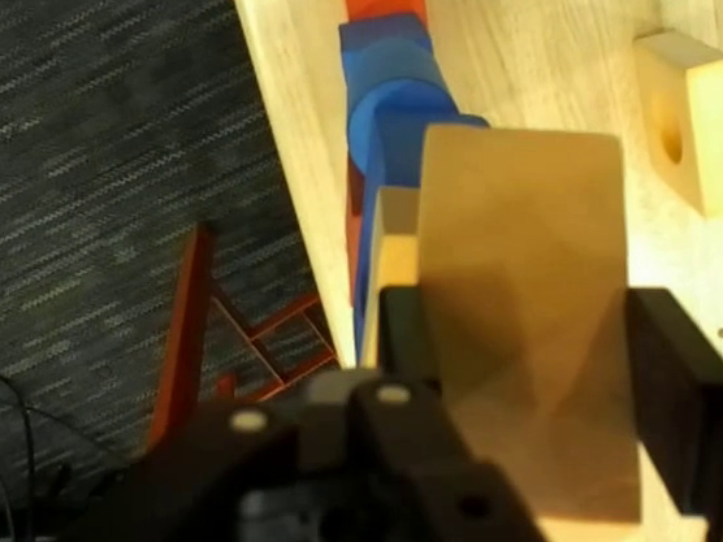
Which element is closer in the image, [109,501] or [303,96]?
[109,501]

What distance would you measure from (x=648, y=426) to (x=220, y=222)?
1.410 m

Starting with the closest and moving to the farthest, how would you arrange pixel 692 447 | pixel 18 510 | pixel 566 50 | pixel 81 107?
pixel 692 447 < pixel 566 50 < pixel 81 107 < pixel 18 510

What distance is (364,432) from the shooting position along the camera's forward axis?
11.8 centimetres

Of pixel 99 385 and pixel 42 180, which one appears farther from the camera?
pixel 99 385

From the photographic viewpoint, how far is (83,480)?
170.4 cm

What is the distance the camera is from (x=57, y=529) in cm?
158.0

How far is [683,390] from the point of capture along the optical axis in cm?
14.0

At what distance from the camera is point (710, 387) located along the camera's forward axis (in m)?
0.133

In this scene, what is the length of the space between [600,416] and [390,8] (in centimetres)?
31.9

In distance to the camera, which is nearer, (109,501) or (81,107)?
(109,501)

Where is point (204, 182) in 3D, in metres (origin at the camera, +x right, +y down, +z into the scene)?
(-0.248, -0.141, 1.507)

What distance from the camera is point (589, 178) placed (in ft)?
0.587

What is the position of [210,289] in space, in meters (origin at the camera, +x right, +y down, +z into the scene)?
(-0.224, 0.026, 1.412)

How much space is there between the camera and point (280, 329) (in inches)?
59.24

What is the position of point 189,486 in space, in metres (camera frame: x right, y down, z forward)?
(-0.019, 0.024, 0.105)

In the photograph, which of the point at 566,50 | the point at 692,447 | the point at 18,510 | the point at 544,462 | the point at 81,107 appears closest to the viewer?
the point at 692,447

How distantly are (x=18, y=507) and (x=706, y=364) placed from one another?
1690mm

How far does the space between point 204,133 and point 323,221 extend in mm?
995

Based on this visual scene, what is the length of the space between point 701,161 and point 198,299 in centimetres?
99.5

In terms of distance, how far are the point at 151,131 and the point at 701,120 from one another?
45.49 inches

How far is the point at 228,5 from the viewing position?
1403mm

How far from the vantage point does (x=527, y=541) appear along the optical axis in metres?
0.091
